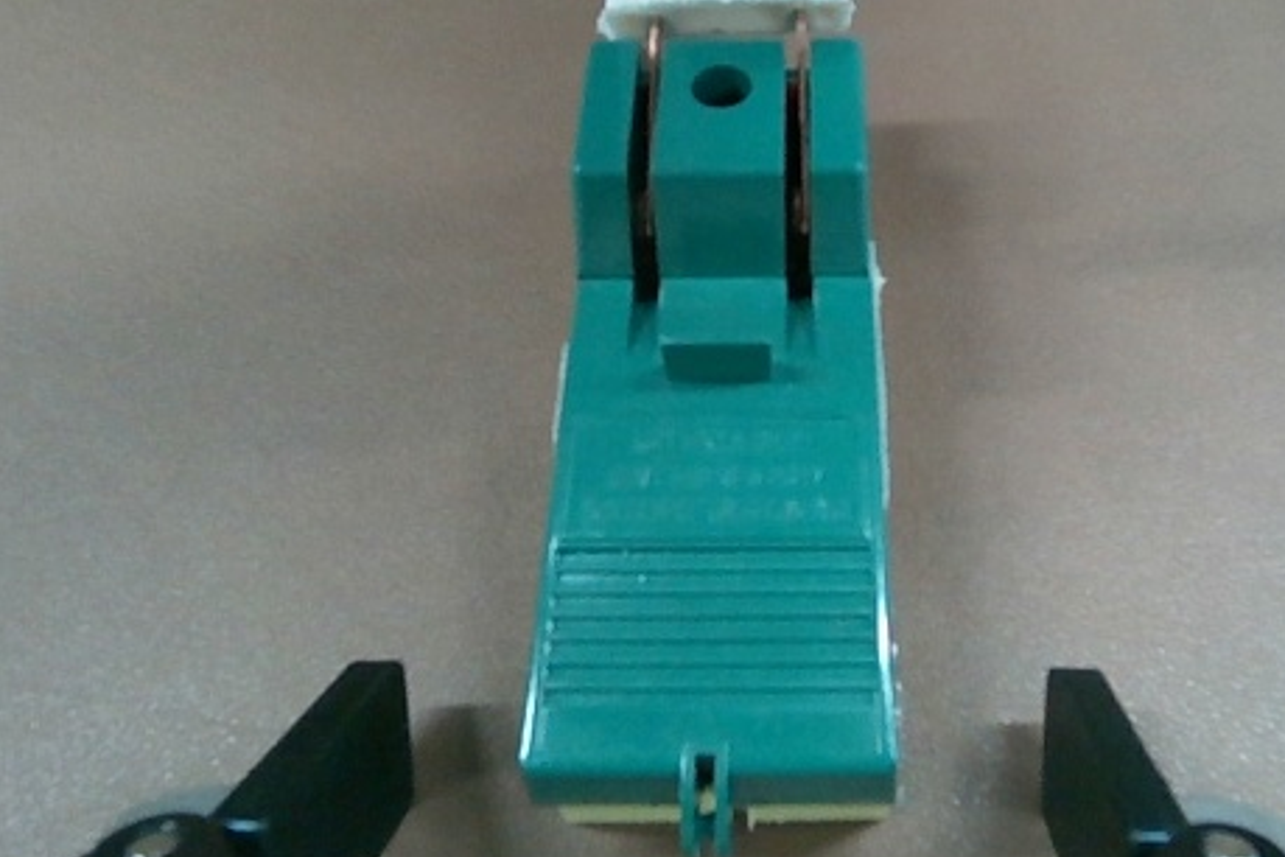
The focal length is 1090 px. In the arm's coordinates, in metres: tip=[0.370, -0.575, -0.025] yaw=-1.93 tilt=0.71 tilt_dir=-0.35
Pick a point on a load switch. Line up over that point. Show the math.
Load switch: pixel (709, 480)
Spot straight below the gripper: (724, 733)
Offset right in the image: about 0.001 m
Offset up in the image: about 0.020 m
Image right, in the arm's axes = (cos(yaw), sin(yaw)) = (cos(-1.93), sin(-1.93)) = (-0.352, -0.936)
Image up, in the arm's axes = (-sin(yaw), cos(yaw)) = (0.936, -0.352)
Move = offset right * image right + offset up * image up = 0.001 * (-0.352, -0.936) + 0.020 * (0.936, -0.352) = (0.018, -0.008) m
Goal = tip + move = (0.370, -0.575) + (0.018, -0.008) = (0.388, -0.583) m
Distance to move = sqrt(0.018^2 + (-0.008)^2) = 0.01970 m
Lined up already (within 0.02 m)? 0.01970 < 0.02, so yes
